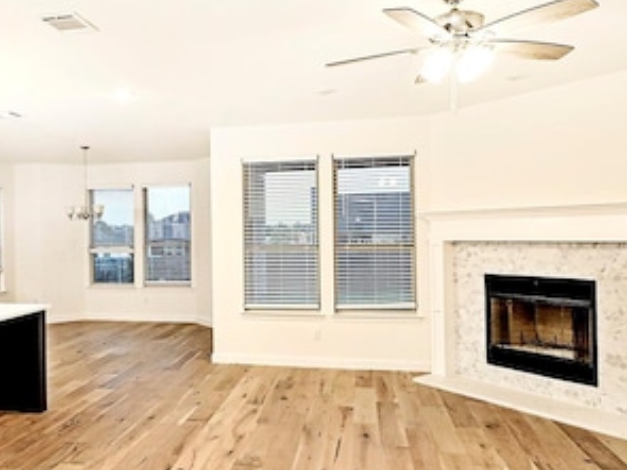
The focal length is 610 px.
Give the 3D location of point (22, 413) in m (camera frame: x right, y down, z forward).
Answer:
(-2.34, 1.43, 4.58)

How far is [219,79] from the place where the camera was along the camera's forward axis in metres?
4.53

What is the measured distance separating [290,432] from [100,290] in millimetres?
6083

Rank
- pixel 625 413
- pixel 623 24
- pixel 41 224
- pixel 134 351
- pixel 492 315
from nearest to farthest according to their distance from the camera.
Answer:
1. pixel 623 24
2. pixel 625 413
3. pixel 492 315
4. pixel 134 351
5. pixel 41 224

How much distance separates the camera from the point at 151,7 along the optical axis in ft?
9.94

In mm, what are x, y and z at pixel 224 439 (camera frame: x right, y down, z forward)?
(-644, 1425, 4204)

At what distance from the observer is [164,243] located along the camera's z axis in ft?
31.3

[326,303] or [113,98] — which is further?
[326,303]

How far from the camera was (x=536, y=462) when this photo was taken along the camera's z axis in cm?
400

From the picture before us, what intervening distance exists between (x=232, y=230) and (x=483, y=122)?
2.72 metres

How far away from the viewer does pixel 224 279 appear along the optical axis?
6.66 meters

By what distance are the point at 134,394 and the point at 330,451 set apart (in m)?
2.09

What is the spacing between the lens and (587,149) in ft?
17.0

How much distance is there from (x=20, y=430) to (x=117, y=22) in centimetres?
298

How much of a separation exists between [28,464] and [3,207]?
21.3 ft

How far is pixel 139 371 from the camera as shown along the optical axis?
6.16 meters

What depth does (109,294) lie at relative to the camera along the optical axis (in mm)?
9493

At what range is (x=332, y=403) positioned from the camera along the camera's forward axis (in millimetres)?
5198

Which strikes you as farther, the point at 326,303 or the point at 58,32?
the point at 326,303

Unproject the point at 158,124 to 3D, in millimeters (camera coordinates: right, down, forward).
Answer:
(-1673, -1171, 6286)

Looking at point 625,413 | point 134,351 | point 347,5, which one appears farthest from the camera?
point 134,351

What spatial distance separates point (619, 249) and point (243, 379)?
3.38 meters

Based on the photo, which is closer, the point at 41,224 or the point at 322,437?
the point at 322,437
